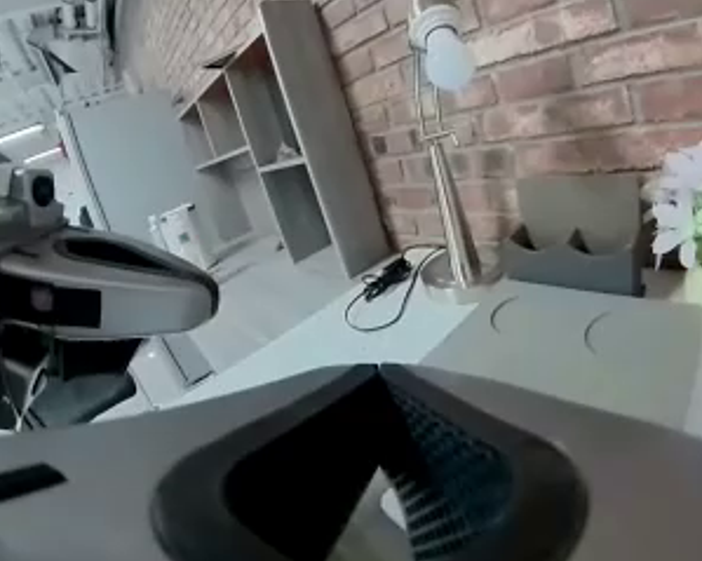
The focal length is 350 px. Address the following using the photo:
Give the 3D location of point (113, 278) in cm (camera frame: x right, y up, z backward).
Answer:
(-11.1, -0.3, -15.5)

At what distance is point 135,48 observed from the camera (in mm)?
2093

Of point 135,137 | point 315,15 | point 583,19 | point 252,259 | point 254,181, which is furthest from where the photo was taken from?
point 135,137

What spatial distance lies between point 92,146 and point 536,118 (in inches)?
70.93

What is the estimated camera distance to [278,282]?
0.890 meters

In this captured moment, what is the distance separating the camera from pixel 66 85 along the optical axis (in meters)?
2.875

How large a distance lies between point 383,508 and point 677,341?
28.6 cm

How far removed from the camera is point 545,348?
32.1 cm

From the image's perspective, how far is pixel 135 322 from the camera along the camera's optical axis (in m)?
0.162

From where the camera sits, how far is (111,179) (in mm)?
1470

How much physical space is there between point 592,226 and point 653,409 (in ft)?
0.774

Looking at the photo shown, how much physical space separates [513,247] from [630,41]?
29.6 cm

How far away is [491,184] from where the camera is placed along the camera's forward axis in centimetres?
54.4

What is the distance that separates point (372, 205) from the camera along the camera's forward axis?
784 millimetres

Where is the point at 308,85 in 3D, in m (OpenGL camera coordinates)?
(-0.091, 0.386, -0.639)

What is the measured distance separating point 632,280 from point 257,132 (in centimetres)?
84.6

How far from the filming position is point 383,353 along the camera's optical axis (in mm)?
485

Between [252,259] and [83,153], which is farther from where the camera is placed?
[83,153]

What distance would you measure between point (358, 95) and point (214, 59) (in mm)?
379

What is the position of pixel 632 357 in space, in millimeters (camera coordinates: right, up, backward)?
(241, -79, -263)

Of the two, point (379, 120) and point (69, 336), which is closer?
point (69, 336)

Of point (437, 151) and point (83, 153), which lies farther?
point (83, 153)

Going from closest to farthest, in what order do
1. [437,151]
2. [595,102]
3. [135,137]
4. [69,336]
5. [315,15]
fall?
1. [69,336]
2. [595,102]
3. [437,151]
4. [315,15]
5. [135,137]
